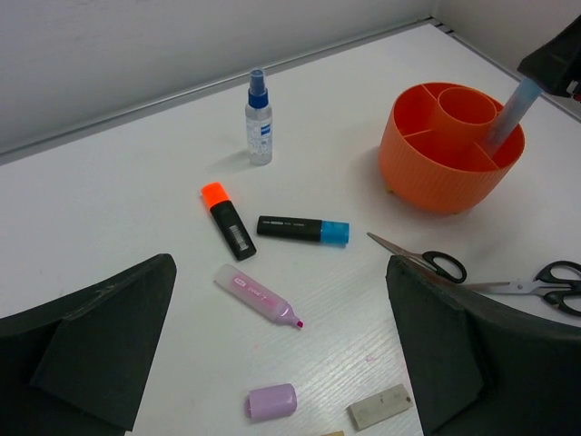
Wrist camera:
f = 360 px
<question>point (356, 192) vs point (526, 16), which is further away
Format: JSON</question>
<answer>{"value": "point (526, 16)"}</answer>
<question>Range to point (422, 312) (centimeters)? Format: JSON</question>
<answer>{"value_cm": 11.0}</answer>
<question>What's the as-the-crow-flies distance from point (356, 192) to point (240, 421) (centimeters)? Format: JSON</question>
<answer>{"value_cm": 28.7}</answer>
